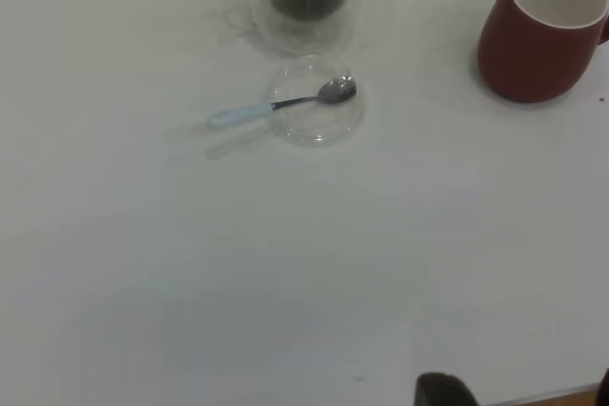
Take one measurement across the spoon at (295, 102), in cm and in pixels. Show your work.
True size ≈ 12.8 cm
Edges: (213, 126), (355, 85)
Size in pixels = √((355 - 213)² + (126 - 85)²) = 148 px
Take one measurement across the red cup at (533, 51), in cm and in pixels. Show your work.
True size ≈ 9.3 cm
Edges: (478, 51), (594, 51)
Size in pixels = 594 - 478 = 116 px
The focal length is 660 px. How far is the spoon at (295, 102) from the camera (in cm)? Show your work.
Depth = focal length · true size / size in pixels = 660 · 12.8 / 148 = 57.1 cm
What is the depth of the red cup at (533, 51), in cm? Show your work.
Depth = focal length · true size / size in pixels = 660 · 9.3 / 116 = 52.9 cm
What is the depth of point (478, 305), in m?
0.496
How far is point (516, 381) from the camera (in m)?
0.471
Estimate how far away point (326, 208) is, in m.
0.532
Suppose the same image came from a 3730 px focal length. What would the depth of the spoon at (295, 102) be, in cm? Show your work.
Depth = focal length · true size / size in pixels = 3730 · 12.8 / 148 = 322.6 cm
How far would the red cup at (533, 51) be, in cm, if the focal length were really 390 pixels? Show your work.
Depth = focal length · true size / size in pixels = 390 · 9.3 / 116 = 31.3 cm
